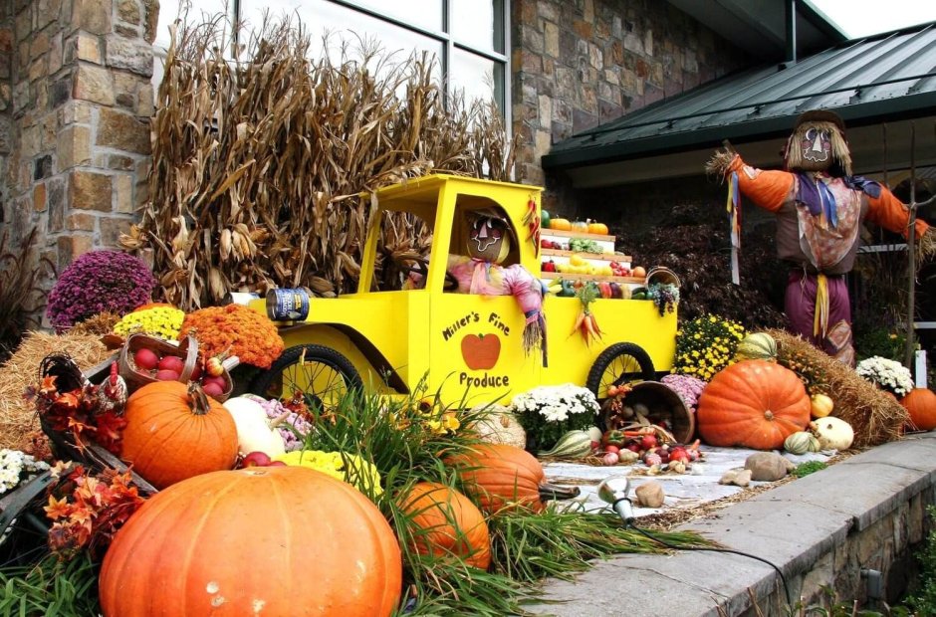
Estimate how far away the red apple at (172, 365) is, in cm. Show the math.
Edge pixels: (158, 362), (184, 365)
Real size ≈ 9.9 cm
Apparent size = √((184 − 158)² + (365 − 362)²) = 26 px
Focal length ≈ 790 px
Distance from the camera = focal length × real size ÷ apparent size = 790 × 9.9 ÷ 26 = 300.8 cm
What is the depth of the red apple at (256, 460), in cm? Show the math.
Edge pixels: (241, 462), (272, 461)
Real size ≈ 10.5 cm
Apparent size = √((272 − 241)² + (462 − 461)²) = 31 px
Distance from the camera = focal length × real size ÷ apparent size = 790 × 10.5 ÷ 31 = 267.6 cm
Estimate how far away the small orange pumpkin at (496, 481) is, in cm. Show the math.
Edge pixels: (448, 462), (539, 462)
Real size ≈ 34.9 cm
Apparent size = 539 − 448 = 91 px
Distance from the camera = focal length × real size ÷ apparent size = 790 × 34.9 ÷ 91 = 303.0 cm
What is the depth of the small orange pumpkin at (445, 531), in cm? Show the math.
Edge pixels: (411, 488), (487, 569)
Real size ≈ 34.9 cm
Apparent size = √((487 − 411)² + (569 − 488)²) = 111 px
Distance from the camera = focal length × real size ÷ apparent size = 790 × 34.9 ÷ 111 = 248.4 cm
